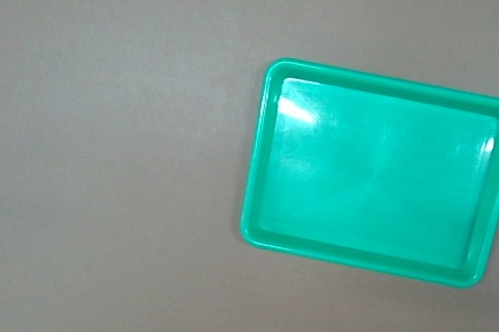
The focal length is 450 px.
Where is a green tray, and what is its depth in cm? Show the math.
Position in the image: (380, 172)
Edges: (360, 267), (398, 79)
Size in the image = √((398 - 360)² + (267 - 79)²) = 192 px
True size ≈ 25.1 cm
Distance from the camera = focal length · true size / size in the image = 450 · 25.1 / 192 = 58.8 cm
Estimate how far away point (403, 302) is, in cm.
63.8
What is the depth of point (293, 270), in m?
0.638
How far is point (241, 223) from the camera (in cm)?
61.5
